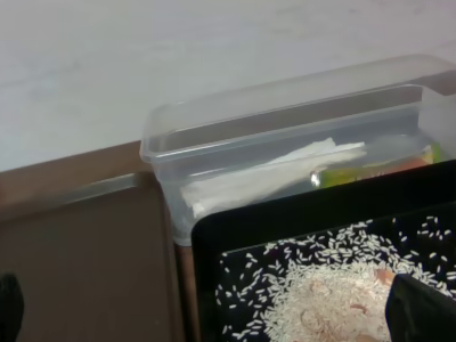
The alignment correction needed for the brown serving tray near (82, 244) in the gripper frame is 13.1 centimeters left and 17.2 centimeters down.
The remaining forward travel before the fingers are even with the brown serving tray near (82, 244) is 26.4 centimeters.
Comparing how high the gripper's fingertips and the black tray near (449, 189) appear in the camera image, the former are lower.
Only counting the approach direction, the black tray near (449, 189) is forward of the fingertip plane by 23.2 centimeters.
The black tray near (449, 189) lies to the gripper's right.
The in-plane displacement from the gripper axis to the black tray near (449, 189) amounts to 23.0 centimeters right and 8.6 centimeters down.
